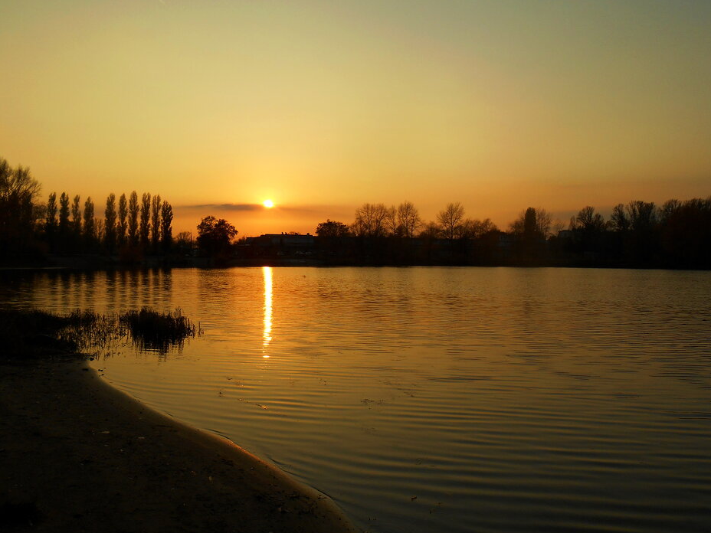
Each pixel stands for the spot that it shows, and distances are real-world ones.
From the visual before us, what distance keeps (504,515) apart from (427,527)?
2.83ft

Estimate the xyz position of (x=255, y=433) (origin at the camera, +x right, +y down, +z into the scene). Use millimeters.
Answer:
(-1522, 2552, 8091)

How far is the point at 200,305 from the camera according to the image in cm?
2988

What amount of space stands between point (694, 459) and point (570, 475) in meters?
1.93

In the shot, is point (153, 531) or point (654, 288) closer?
point (153, 531)

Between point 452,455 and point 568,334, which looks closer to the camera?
point 452,455

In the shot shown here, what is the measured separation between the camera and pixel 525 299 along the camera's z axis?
34300 millimetres

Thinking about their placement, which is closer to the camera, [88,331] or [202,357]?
[202,357]

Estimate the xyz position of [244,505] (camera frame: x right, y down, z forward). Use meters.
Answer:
(-1.12, 2.42, 5.36)

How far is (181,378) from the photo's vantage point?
11969 mm

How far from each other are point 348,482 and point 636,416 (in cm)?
558

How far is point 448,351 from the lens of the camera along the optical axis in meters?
15.7

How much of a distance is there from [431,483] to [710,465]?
12.2 feet

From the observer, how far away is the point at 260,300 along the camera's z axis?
110 ft

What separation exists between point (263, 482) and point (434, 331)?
1437cm

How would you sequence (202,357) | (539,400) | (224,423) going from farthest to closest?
(202,357) > (539,400) > (224,423)

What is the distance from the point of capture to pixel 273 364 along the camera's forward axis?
13.5 metres

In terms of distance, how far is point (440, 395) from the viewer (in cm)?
1045

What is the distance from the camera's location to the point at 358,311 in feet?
88.6

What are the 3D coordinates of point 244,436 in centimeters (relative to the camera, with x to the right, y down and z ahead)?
(-167, 256, 799)

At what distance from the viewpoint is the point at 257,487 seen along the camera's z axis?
5845 millimetres

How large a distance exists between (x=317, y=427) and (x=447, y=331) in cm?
1231

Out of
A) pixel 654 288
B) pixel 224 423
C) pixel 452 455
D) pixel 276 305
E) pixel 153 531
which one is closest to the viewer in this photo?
pixel 153 531
